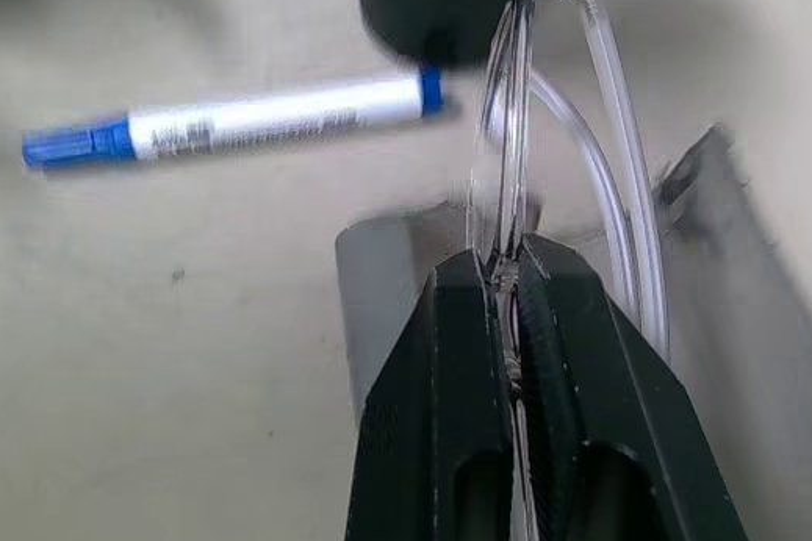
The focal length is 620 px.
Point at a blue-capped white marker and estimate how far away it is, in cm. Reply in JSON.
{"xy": [334, 108], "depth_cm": 19.8}
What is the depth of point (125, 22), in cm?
21.7
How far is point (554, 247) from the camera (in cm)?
8.9
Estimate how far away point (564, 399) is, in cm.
6.3
